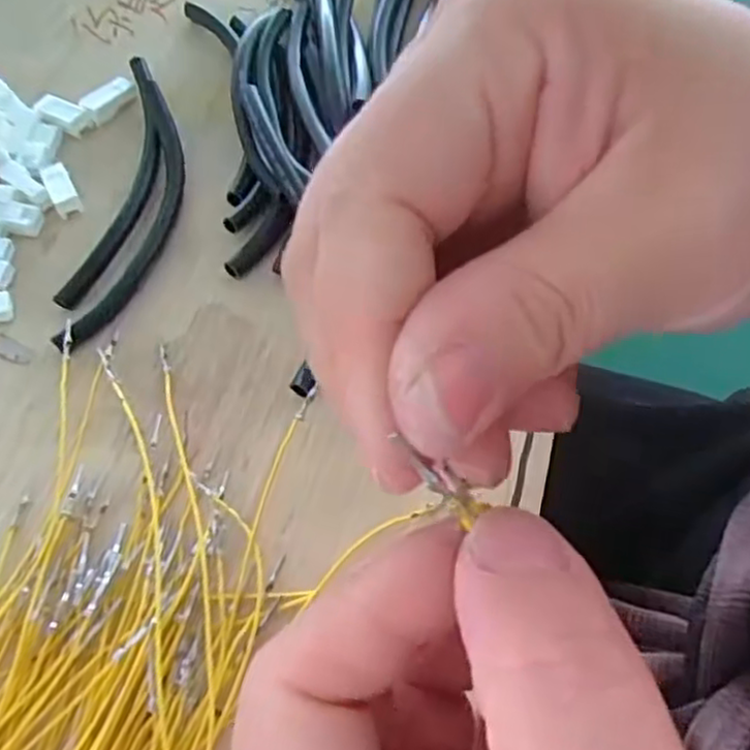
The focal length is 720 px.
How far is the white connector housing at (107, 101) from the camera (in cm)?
33.3
